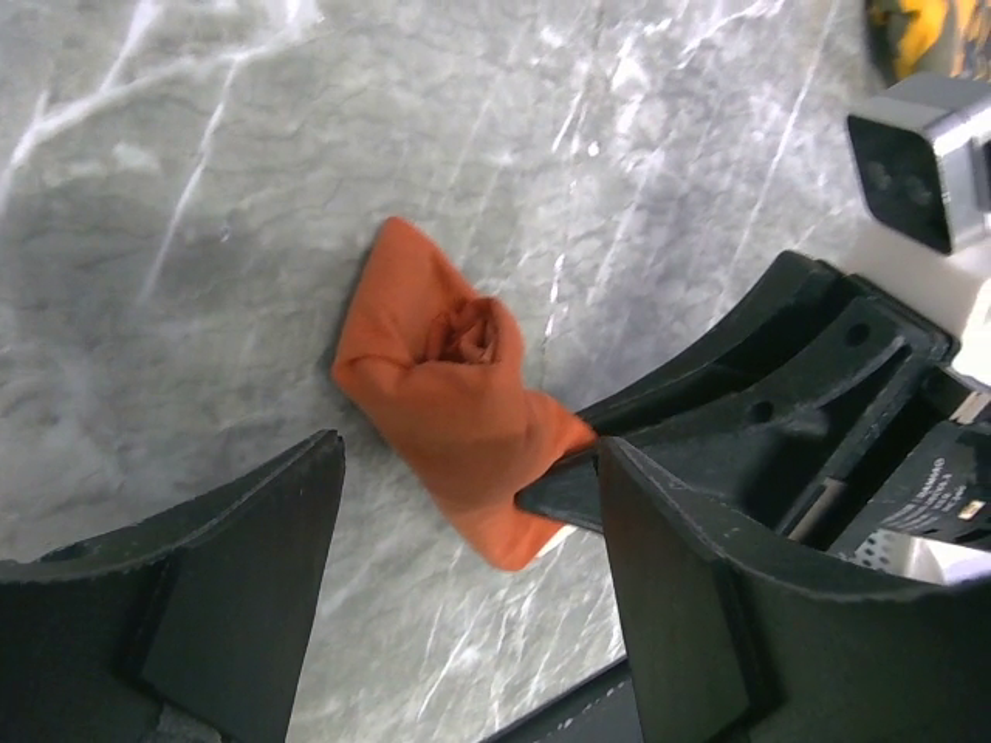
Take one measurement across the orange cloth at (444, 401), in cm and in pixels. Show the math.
True size ≈ 4.9 cm
Edge pixels: (392, 445), (522, 339)
Size in the image = sqrt((522 - 392)^2 + (445 - 339)^2) = 168 px
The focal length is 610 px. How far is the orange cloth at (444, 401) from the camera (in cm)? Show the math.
Depth = focal length * true size / size in the image = 610 * 4.9 / 168 = 17.8 cm
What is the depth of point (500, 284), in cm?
21.2
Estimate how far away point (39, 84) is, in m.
0.115
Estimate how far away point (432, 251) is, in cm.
18.0
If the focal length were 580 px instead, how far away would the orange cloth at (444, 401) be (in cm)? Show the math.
Depth = focal length * true size / size in the image = 580 * 4.9 / 168 = 16.9 cm
